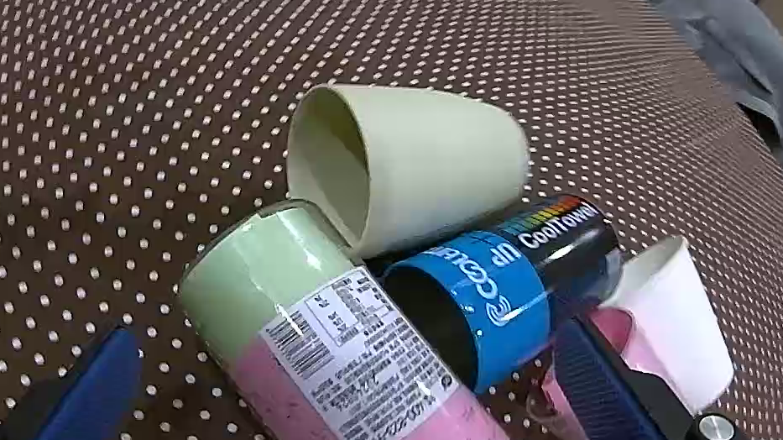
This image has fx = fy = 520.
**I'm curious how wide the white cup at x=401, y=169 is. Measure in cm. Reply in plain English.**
A gripper closing on the white cup at x=401, y=169 needs an opening of about 7.0 centimeters.

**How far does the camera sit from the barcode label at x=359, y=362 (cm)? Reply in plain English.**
In this image, the depth of the barcode label at x=359, y=362 is roughly 15.1 centimeters.

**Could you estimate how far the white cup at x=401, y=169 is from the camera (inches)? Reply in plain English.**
The depth of the white cup at x=401, y=169 is 7.8 inches.

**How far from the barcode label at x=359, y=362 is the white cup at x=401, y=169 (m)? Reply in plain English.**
From the white cup at x=401, y=169 to the barcode label at x=359, y=362 it is 0.078 meters.

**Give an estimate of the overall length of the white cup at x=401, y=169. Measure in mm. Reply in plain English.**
Taking its longest dimension, the white cup at x=401, y=169 measures about 116 millimeters.

